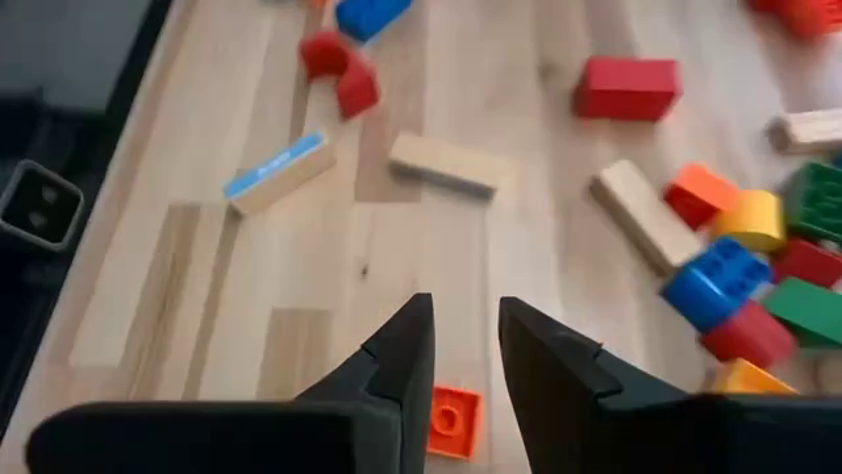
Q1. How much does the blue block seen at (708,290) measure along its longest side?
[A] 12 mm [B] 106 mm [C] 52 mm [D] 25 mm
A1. C

